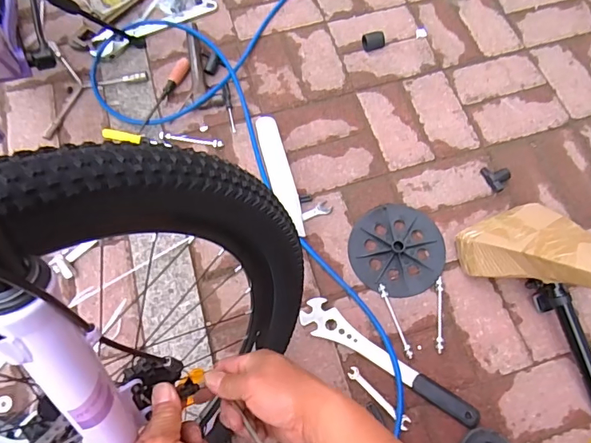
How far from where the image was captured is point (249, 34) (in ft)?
3.39

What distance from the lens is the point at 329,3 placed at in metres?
1.06

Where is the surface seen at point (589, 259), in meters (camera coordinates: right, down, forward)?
(0.379, 0.049, 0.571)

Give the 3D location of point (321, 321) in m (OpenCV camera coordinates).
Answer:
(0.045, 0.168, 0.768)

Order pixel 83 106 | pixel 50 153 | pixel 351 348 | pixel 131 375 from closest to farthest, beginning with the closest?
pixel 50 153, pixel 131 375, pixel 351 348, pixel 83 106

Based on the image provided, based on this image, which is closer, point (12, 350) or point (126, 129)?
point (12, 350)

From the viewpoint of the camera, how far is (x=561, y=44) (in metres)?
0.99

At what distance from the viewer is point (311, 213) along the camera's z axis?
2.787ft

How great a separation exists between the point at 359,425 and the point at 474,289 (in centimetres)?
46.4

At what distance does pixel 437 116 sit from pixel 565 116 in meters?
0.26

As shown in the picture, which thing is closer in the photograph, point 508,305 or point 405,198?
point 508,305

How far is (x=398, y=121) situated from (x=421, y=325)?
1.363ft

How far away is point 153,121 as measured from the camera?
3.077 feet

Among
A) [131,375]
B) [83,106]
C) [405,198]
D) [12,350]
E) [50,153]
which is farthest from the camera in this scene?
[83,106]

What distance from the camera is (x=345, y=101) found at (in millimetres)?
948

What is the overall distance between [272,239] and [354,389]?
0.35m

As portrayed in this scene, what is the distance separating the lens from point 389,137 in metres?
0.91

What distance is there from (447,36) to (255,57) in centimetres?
43.2

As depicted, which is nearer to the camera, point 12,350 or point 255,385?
point 12,350

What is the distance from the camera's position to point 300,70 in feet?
3.22

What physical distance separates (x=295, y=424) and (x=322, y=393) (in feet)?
0.13

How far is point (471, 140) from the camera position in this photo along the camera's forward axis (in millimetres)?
897

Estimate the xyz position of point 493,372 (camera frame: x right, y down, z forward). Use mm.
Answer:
(317, 242, 718)
